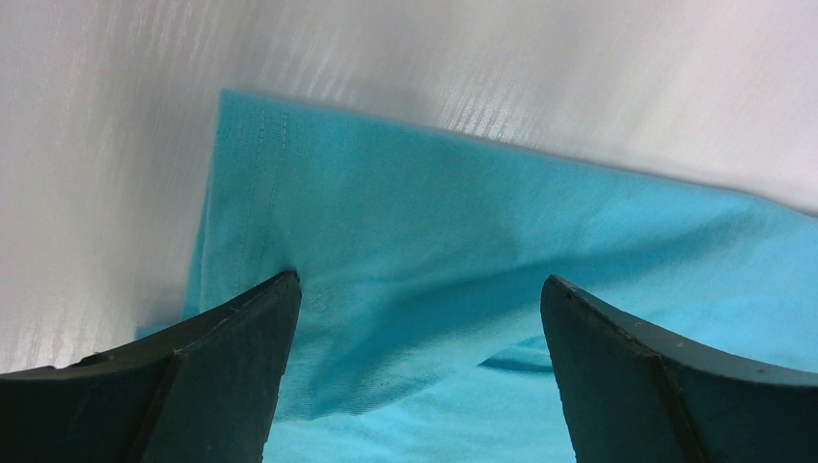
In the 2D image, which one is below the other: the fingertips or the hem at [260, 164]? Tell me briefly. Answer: The fingertips appear below the hem at [260, 164] in the 2D image.
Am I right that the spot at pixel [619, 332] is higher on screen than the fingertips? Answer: No.
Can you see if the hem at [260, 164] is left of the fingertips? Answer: Yes
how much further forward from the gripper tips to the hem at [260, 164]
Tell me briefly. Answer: Roughly 2.0 cm.
